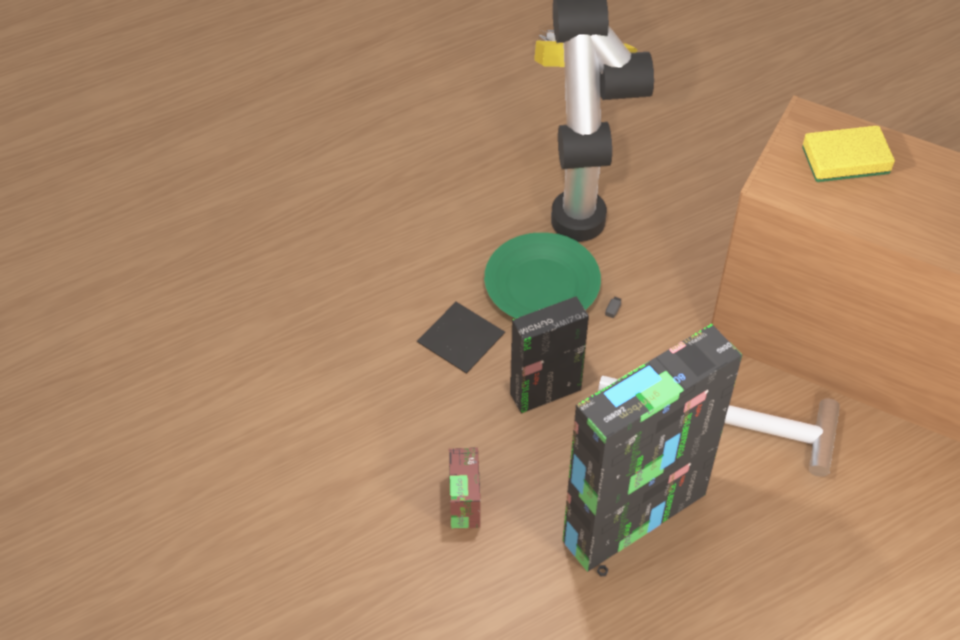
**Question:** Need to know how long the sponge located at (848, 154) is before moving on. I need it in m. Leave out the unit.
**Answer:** 0.10

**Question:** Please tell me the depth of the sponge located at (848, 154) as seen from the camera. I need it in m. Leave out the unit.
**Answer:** 1.73

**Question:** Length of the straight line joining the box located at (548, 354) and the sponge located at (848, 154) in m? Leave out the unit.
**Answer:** 0.46

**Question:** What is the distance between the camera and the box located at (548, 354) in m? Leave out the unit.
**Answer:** 1.81

